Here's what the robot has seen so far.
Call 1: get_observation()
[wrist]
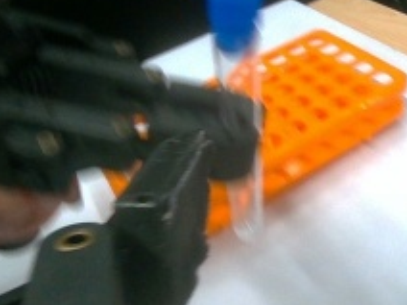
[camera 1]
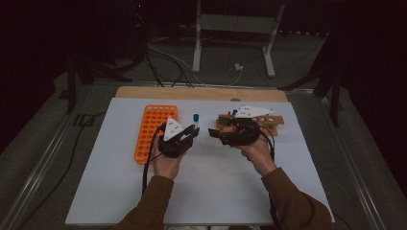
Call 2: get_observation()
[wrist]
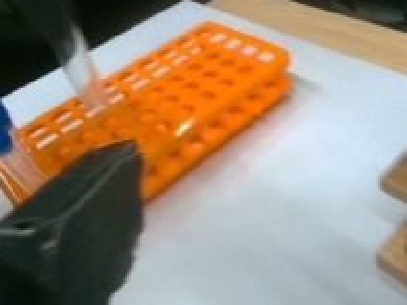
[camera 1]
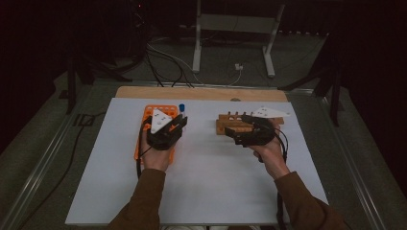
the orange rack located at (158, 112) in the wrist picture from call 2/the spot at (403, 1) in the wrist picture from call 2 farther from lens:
The spot at (403, 1) in the wrist picture from call 2.
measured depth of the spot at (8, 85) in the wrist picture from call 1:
7 inches.
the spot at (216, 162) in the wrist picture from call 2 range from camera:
14 inches.
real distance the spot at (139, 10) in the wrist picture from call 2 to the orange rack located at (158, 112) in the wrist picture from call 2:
41 inches.
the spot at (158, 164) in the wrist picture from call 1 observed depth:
3 inches.
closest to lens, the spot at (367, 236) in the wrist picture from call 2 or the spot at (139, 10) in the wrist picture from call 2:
The spot at (367, 236) in the wrist picture from call 2.
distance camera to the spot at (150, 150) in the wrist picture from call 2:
12 inches.
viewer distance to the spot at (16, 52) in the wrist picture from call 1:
7 inches.
